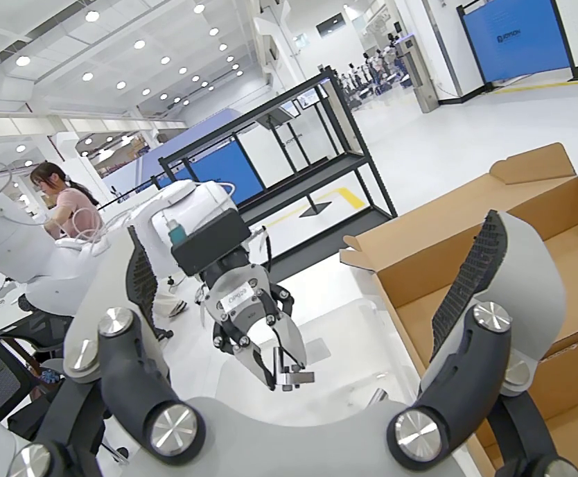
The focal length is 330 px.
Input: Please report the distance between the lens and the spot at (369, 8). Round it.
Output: 18 ft
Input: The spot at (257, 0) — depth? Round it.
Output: 17 ft
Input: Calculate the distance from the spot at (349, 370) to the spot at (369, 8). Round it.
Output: 22 ft
